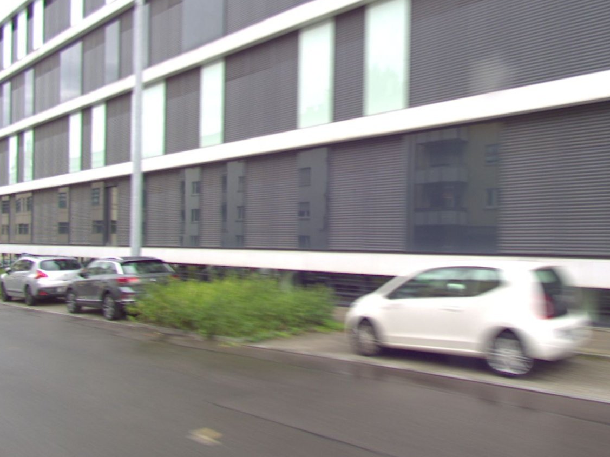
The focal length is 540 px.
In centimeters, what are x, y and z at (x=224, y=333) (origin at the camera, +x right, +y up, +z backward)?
(-148, -193, -1036)

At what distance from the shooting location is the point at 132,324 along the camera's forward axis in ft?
42.9

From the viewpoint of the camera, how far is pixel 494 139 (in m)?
11.9

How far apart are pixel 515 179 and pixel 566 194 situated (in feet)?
3.98

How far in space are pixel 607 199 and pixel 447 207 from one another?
364 cm

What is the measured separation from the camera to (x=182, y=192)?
21341 mm

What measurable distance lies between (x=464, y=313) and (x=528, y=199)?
536 centimetres

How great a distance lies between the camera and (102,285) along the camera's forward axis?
1434 cm

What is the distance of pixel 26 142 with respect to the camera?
113ft

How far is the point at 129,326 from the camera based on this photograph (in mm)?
13009

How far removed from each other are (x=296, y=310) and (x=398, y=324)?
13.1ft

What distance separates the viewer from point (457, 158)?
12.6m

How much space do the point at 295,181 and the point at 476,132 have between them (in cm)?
625

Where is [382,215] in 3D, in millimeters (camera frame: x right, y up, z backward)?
(2078, 333, -14259)

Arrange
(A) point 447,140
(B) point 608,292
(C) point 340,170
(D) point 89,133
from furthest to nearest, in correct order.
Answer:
1. (D) point 89,133
2. (C) point 340,170
3. (A) point 447,140
4. (B) point 608,292

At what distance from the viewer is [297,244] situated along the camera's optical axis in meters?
16.6

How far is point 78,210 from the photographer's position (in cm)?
2869

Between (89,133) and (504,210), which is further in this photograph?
(89,133)

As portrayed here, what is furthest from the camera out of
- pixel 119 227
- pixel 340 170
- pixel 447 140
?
pixel 119 227

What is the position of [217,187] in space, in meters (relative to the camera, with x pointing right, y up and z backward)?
(-3.07, 1.40, -19.91)

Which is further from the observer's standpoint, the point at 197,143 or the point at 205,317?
the point at 197,143

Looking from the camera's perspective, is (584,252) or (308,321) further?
(308,321)

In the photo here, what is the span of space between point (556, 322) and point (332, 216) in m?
9.61
